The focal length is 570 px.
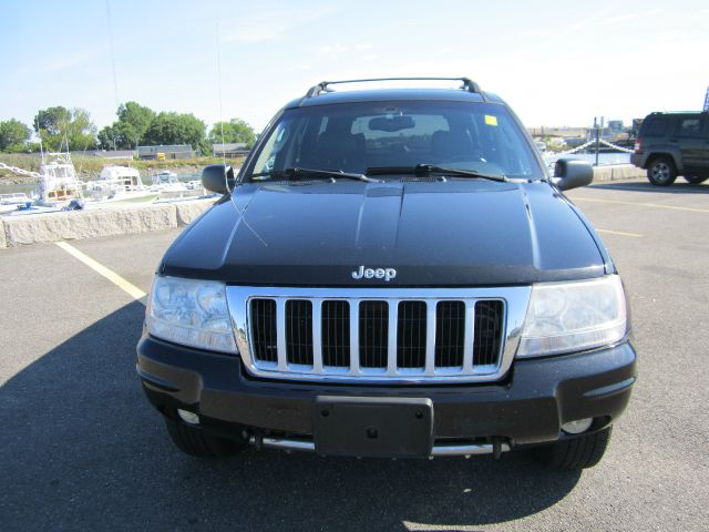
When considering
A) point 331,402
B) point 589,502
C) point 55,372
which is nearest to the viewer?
point 331,402

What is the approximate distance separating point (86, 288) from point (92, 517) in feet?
13.0

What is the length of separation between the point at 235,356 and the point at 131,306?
342cm

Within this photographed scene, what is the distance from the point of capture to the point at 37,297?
5566 millimetres

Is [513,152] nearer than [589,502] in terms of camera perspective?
No

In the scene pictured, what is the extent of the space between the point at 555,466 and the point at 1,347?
3965mm

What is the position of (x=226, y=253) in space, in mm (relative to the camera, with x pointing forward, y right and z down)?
(2232, -503, -50)

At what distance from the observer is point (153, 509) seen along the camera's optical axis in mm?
2363

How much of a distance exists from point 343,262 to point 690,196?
1358 centimetres

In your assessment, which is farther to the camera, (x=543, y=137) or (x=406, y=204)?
(x=543, y=137)

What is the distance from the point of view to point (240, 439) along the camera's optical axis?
2.15 m

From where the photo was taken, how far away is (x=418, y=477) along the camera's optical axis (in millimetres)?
2539

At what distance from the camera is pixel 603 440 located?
7.63 ft

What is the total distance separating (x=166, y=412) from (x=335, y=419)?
0.79 metres

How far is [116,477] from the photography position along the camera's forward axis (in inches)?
102

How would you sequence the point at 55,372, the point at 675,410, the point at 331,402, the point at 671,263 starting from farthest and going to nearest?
the point at 671,263
the point at 55,372
the point at 675,410
the point at 331,402

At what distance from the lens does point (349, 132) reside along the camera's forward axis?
350cm

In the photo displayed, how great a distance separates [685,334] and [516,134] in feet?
7.21

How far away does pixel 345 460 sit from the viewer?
2.66 meters

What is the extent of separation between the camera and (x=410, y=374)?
6.59 ft

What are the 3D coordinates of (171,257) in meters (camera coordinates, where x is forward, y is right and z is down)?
(2.36, -0.76, -0.03)

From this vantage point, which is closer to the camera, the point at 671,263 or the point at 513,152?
the point at 513,152

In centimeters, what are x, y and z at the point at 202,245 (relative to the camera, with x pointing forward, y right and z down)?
(237, -64, -9)
